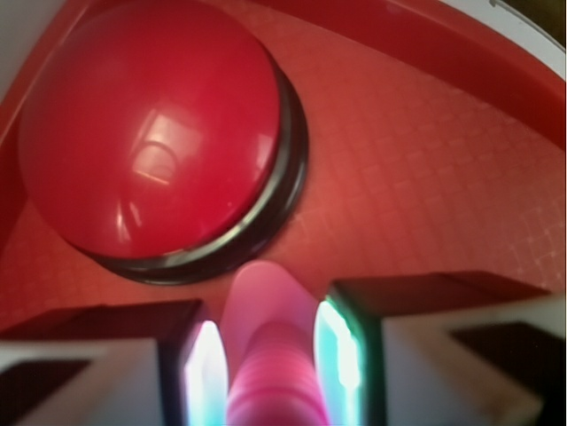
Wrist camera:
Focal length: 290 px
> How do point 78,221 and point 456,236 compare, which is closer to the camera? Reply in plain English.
Point 78,221.
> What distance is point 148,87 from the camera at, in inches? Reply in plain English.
Roughly 2.7in.
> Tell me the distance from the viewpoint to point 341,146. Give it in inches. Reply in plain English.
Maybe 4.0in.
